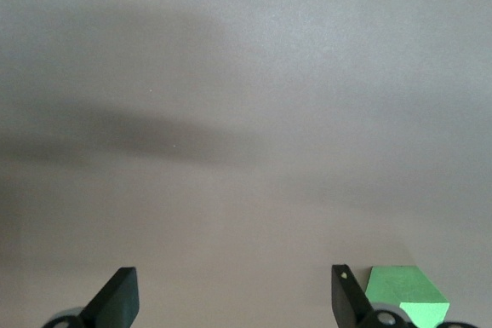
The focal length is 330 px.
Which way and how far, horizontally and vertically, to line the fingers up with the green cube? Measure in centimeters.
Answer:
17.5 right / 11.7 down
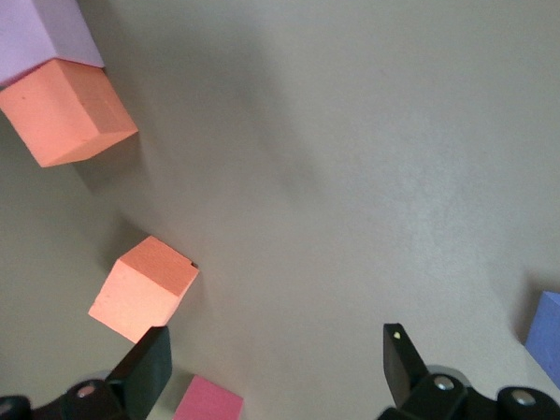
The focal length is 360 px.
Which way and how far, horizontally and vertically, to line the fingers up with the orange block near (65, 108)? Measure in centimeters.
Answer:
16.3 left / 11.2 up
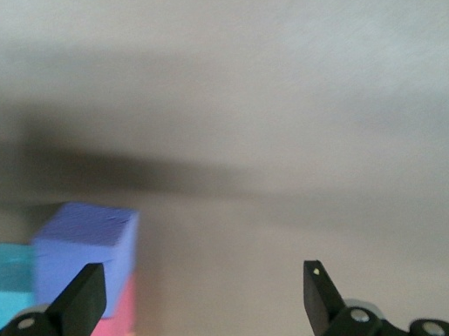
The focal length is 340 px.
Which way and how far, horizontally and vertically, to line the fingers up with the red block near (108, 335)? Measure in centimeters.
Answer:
7.7 left / 9.3 down
